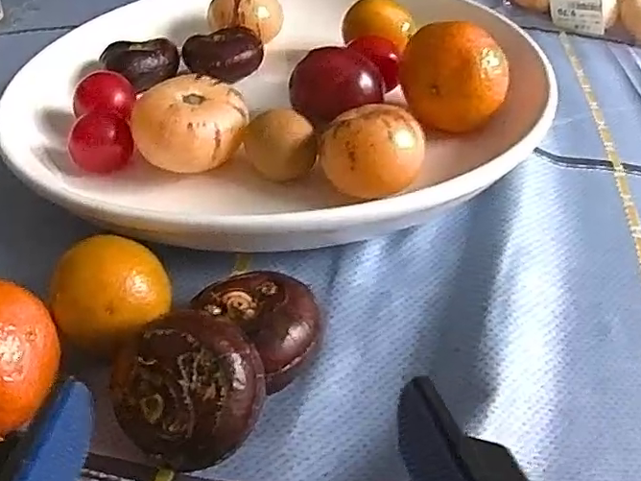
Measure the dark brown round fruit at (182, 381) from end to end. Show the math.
Real span ≈ 3.8 cm
Edges: (135, 335), (242, 441)
Apparent span = √((242 − 135)² + (441 − 335)²) = 151 px
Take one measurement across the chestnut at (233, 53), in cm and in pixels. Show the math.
Real span ≈ 4.1 cm
Edges: (185, 66), (262, 46)
Apparent span = √((262 − 185)² + (66 − 46)²) = 80 px
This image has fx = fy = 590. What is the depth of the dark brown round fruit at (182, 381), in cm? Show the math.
Depth = focal length × real span / apparent span = 590 × 3.8 / 151 = 14.8 cm
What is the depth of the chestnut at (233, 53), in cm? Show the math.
Depth = focal length × real span / apparent span = 590 × 4.1 / 80 = 30.2 cm
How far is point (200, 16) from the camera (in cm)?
35.3
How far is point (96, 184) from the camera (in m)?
0.237
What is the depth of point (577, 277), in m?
0.187
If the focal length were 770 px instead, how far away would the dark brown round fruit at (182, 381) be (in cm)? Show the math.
Depth = focal length × real span / apparent span = 770 × 3.8 / 151 = 19.4 cm
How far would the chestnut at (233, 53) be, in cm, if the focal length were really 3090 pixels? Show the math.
Depth = focal length × real span / apparent span = 3090 × 4.1 / 80 = 158.4 cm
